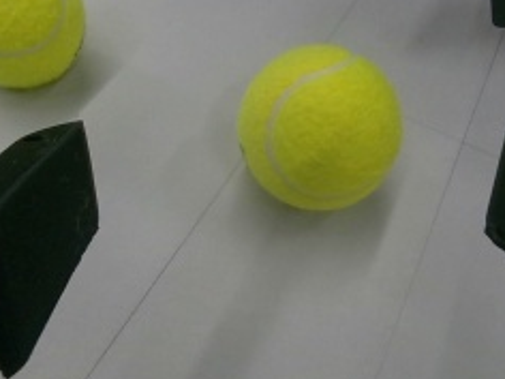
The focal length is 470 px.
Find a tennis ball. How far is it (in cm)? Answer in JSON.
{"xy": [322, 112], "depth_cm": 16.3}
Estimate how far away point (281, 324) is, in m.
0.18
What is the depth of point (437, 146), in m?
0.24
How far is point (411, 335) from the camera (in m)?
0.18
